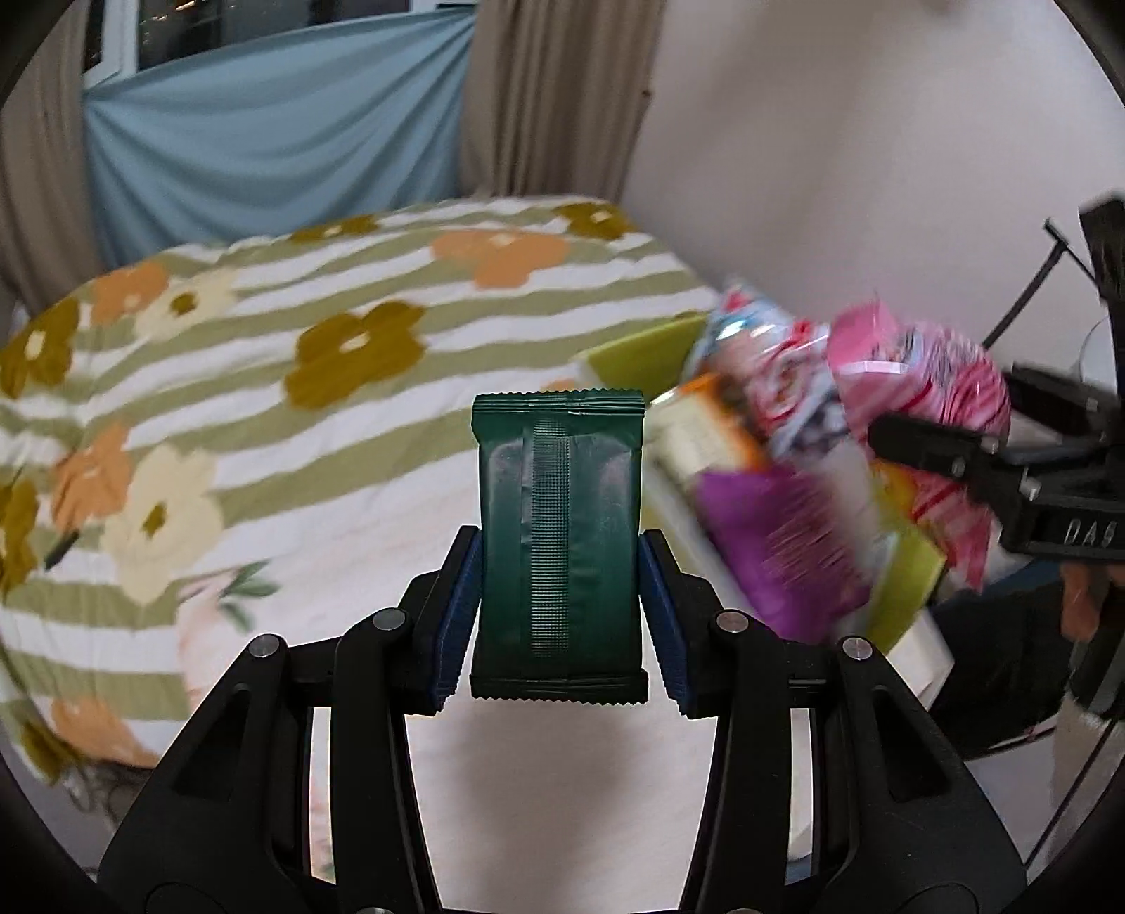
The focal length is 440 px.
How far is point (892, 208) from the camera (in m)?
0.62
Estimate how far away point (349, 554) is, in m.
0.32
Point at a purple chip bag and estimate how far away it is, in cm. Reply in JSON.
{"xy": [771, 522], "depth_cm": 23.2}
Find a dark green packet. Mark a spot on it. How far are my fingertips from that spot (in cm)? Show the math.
Where the fingertips would meet: at (561, 545), depth ≈ 13.1 cm
Dark green packet: at (560, 458), depth ≈ 10.8 cm
Ahead = object depth − fingertip depth = 10.8 − 13.1 = -2.3 cm
Right of the fingertips ≈ 0.0 cm
Down from the fingertips ≈ -2.8 cm
Distance = √(ahead² + right² + down²) = √((-2.3)² + 0.0² + (-2.8)²) = 3.6 cm
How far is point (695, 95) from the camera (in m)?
0.94
